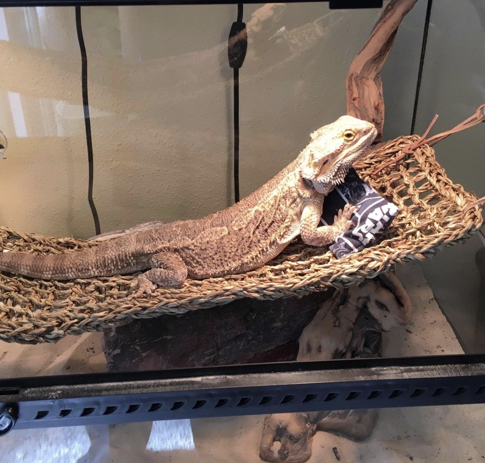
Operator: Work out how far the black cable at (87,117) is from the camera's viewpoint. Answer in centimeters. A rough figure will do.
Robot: roughly 63 centimetres
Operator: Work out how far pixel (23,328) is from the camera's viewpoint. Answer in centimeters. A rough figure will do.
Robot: roughly 50 centimetres
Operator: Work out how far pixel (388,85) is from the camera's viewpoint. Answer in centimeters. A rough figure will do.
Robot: roughly 66 centimetres
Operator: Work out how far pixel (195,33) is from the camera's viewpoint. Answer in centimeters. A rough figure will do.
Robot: roughly 59 centimetres
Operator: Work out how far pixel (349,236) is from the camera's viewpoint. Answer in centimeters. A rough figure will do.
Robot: roughly 54 centimetres
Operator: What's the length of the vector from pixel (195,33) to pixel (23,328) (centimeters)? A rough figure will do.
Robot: roughly 33 centimetres
